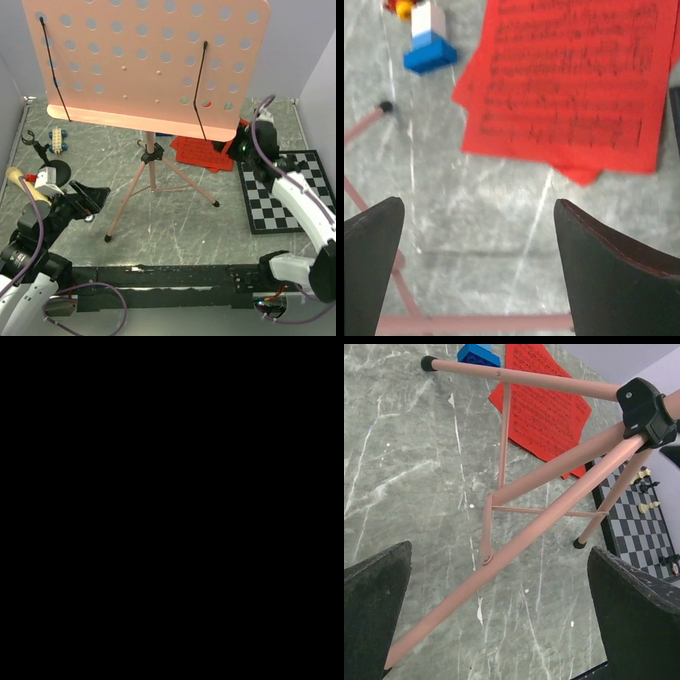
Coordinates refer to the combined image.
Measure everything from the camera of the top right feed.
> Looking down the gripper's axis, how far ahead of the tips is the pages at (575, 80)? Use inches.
7.7 inches.
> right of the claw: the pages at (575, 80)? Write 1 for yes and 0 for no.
1
